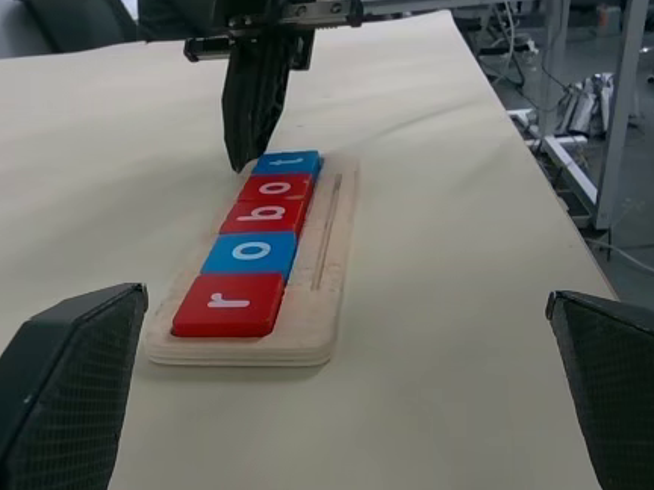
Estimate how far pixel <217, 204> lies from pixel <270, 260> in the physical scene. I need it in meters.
About 0.082 meters
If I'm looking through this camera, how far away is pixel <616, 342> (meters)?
About 0.082 meters
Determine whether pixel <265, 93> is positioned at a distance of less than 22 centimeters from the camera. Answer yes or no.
No
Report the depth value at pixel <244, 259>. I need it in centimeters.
About 21.3 centimeters
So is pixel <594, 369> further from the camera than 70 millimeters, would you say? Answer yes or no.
Yes
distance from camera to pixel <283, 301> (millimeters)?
About 194 millimeters
